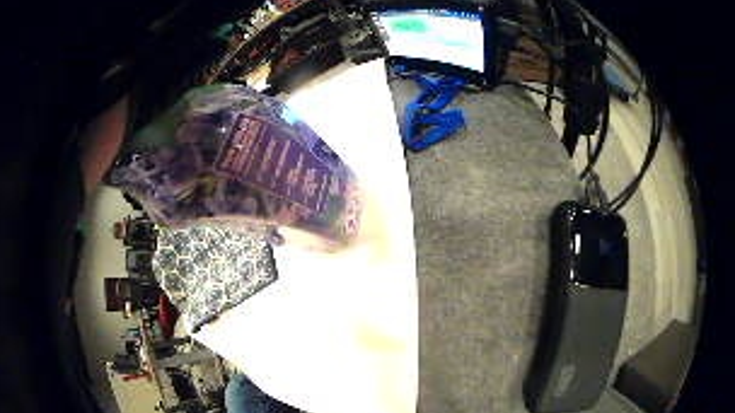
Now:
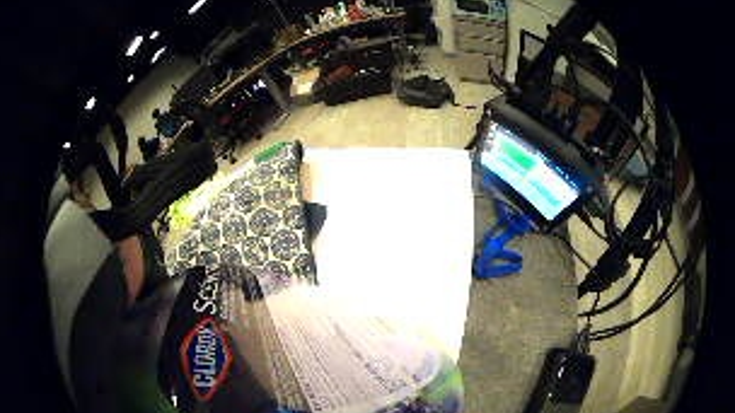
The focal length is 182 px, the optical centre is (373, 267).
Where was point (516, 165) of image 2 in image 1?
[413, 34]
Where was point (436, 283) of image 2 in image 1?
[367, 171]
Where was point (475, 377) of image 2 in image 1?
[448, 270]
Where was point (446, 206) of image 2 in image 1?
[364, 101]
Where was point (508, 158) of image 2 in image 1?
[404, 32]
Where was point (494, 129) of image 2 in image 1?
[375, 19]
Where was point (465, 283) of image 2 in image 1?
[398, 158]
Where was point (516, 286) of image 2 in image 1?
[468, 146]
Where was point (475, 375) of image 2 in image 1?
[447, 267]
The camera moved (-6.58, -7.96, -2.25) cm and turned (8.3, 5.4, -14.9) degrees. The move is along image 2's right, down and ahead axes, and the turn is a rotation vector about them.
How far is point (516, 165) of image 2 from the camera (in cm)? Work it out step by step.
Same point in image 1: (413, 34)
Lens distortion: too large to triangulate
Depth ≈ 13.9 cm
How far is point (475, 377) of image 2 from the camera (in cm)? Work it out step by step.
Same point in image 1: (448, 270)
Lens distortion: too large to triangulate
Depth ≈ 15.2 cm
